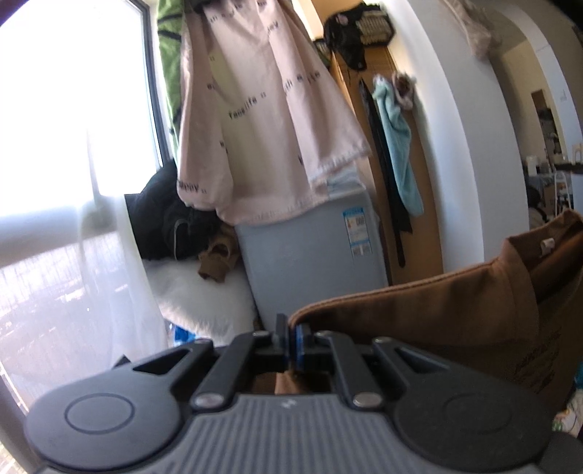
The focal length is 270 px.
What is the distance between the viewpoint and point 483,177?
2.271 ft

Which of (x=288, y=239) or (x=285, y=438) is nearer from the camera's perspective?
(x=285, y=438)

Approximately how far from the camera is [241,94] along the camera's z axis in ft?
2.460

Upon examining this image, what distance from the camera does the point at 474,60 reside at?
0.590 meters

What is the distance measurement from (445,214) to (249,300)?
0.858m

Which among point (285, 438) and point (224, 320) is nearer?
point (285, 438)

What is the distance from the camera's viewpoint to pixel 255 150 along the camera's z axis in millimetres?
779

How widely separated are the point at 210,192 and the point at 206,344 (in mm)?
709

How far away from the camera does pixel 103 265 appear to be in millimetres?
702

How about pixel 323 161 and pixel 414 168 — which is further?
pixel 414 168

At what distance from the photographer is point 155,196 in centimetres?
84.1

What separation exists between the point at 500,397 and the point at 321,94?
2.387 feet

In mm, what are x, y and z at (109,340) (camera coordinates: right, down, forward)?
(-546, 260, 647)

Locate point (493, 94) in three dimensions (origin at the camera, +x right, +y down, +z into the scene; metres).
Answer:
(0.689, -0.542, 0.607)

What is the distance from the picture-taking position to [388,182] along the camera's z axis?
105.7cm

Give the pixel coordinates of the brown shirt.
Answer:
(456, 314)

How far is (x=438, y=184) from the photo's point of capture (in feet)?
3.232

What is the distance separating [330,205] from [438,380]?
0.817 m
